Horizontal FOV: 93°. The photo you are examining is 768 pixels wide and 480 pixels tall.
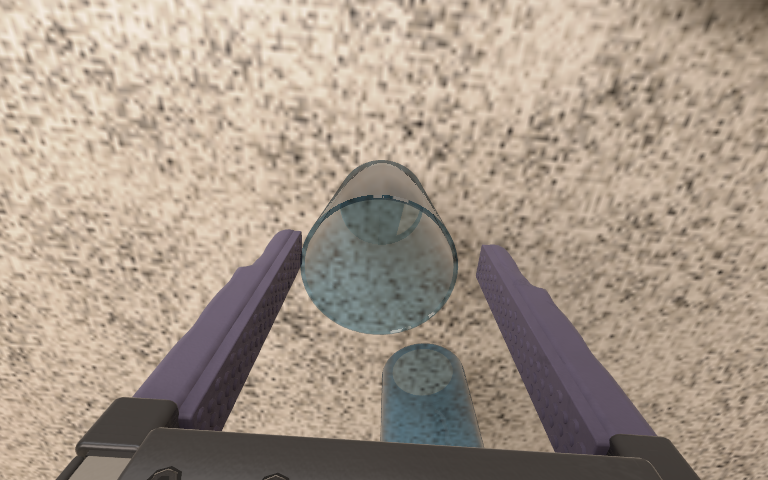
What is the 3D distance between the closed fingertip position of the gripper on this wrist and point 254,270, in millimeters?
64

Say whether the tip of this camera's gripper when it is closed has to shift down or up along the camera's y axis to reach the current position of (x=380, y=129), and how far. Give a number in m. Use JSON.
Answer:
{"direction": "up", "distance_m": 0.078}

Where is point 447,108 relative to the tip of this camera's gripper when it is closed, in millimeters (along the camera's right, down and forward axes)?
(37, -89, 61)

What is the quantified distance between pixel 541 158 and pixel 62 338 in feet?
1.32

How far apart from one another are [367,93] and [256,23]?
74mm

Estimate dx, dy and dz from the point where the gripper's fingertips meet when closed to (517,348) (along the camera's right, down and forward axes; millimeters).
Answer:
(40, 28, -51)

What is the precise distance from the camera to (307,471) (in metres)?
0.05

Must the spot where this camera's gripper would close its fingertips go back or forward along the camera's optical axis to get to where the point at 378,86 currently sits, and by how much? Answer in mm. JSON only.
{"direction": "forward", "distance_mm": 57}

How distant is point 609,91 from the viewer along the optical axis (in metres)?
0.22

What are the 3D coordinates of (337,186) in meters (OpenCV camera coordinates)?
(-0.032, -0.037, 0.250)

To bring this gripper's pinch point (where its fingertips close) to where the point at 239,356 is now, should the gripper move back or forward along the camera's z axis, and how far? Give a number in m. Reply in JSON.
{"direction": "back", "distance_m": 0.073}

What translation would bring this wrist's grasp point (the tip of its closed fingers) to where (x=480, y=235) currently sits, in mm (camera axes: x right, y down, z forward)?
(66, -10, 95)

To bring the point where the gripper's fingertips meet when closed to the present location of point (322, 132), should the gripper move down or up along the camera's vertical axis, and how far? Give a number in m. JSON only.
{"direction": "up", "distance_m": 0.076}

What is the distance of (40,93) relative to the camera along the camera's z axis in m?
0.23

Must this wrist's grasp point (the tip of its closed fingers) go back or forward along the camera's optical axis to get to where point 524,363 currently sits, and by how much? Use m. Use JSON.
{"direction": "back", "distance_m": 0.057}

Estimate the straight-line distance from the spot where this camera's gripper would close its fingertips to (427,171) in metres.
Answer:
0.10

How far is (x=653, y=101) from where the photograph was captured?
0.23 m

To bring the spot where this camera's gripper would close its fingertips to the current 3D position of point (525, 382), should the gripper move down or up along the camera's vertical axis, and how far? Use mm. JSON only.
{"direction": "down", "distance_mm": 36}

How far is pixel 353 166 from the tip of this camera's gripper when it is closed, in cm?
9.7

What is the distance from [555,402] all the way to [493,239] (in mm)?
181
